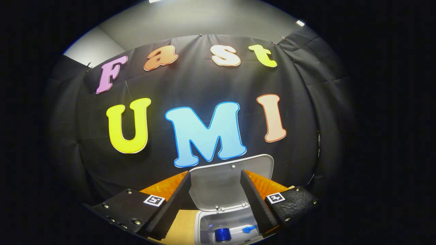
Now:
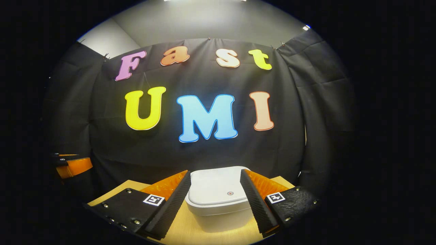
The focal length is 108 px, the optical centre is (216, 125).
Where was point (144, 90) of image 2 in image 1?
[126, 103]
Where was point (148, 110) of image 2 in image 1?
[133, 129]
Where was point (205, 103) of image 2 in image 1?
[203, 116]
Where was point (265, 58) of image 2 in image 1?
[268, 54]
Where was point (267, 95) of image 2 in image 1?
[277, 98]
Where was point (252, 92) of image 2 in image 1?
[259, 96]
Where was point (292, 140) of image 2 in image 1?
[305, 147]
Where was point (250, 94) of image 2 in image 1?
[258, 99]
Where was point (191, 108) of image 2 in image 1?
[185, 124]
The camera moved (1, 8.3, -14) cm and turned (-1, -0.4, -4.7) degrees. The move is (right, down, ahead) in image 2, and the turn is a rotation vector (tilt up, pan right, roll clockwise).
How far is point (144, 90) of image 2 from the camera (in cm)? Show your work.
Same point in image 1: (126, 103)
Lens distortion: too large to triangulate
Depth by eye ≈ 55.6 cm
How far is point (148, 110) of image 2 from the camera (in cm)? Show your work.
Same point in image 1: (133, 129)
Lens distortion: too large to triangulate
Depth by eye ≈ 55.6 cm
